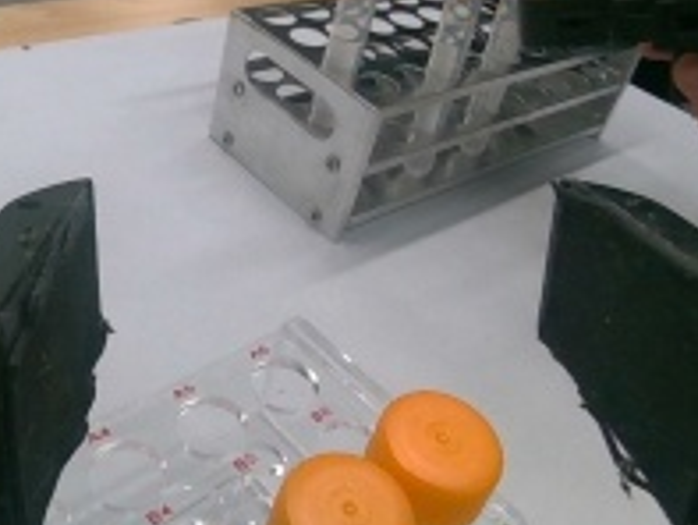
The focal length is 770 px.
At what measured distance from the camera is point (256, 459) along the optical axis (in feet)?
0.595

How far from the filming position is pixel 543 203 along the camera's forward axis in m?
0.442

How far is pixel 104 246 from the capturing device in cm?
32.3

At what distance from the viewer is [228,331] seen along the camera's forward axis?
12.03 inches

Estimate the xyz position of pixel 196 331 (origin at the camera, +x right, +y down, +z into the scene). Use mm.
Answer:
(-61, 27, 301)

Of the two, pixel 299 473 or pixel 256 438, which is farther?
pixel 256 438

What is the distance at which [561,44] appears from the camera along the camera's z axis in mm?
355

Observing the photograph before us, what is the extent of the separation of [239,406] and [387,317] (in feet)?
0.500

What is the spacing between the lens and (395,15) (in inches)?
16.06

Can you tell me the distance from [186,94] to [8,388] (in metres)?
0.391

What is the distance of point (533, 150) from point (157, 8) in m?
0.300

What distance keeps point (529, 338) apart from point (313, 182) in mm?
118

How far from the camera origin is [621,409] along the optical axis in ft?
0.312

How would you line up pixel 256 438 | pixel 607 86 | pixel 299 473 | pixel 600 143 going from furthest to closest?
pixel 600 143, pixel 607 86, pixel 256 438, pixel 299 473

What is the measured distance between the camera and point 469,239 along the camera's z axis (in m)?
0.397

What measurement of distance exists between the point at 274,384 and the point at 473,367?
0.476 feet

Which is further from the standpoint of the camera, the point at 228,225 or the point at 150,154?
the point at 150,154

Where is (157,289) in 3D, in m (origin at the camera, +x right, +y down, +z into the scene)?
(-0.080, 0.011, 0.312)

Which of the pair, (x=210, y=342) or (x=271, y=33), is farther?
(x=271, y=33)

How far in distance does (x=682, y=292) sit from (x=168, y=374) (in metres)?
0.223

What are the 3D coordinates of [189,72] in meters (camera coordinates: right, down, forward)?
(-0.098, -0.116, 0.460)

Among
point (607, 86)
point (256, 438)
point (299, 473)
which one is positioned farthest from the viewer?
point (607, 86)

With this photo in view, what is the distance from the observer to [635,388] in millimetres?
93
